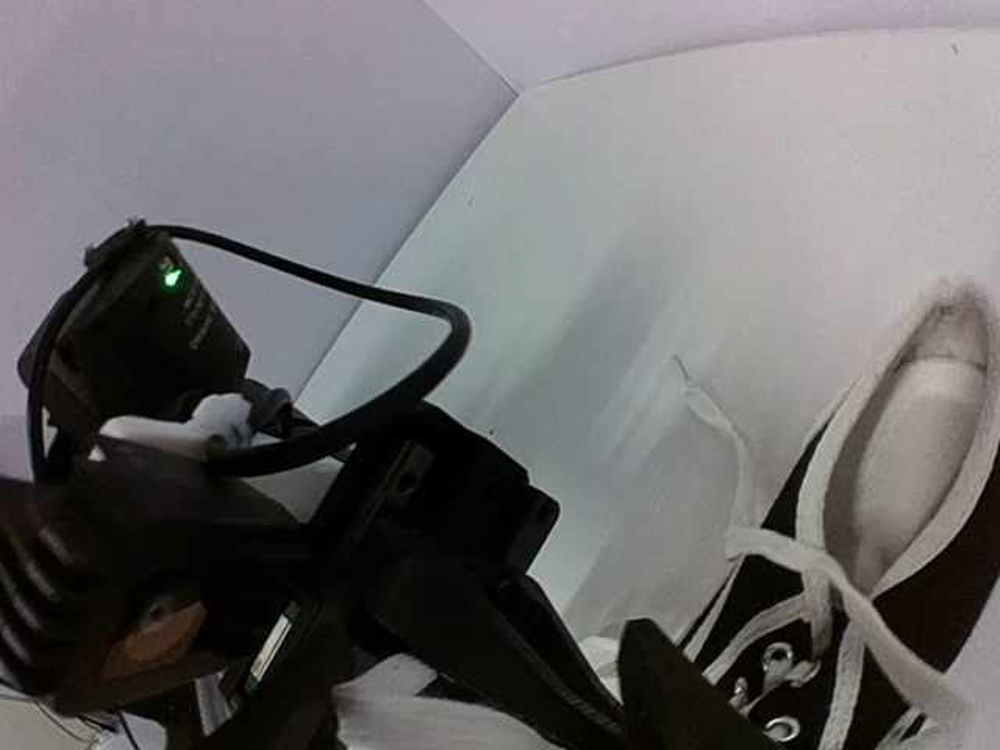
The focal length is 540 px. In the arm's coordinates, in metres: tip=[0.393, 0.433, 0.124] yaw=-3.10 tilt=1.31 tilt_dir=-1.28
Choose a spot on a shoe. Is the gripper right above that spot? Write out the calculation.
Shoe: pixel (852, 597)
Going straight down, the gripper lands at: (485, 650)
Error right in the image ≈ 0.062 m
Error up in the image ≈ 0.001 m
Image right, in the arm's axes = (cos(yaw), sin(yaw)) = (cos(-3.10), sin(-3.10)) = (-0.999, -0.042)
Image up, in the arm's axes = (-sin(yaw), cos(yaw)) = (0.042, -0.999)
Move = error right * image right + error up * image up = 0.062 * (-0.999, -0.042) + 0.001 * (0.042, -0.999) = (-0.062, -0.004) m
Target = tip + move = (0.393, 0.433) + (-0.062, -0.004) = (0.331, 0.429) m
Length of the move = sqrt((-0.062)^2 + (-0.004)^2) = 0.062 m
Lined up (within 0.02 m)? 0.062 >= 0.02, so no
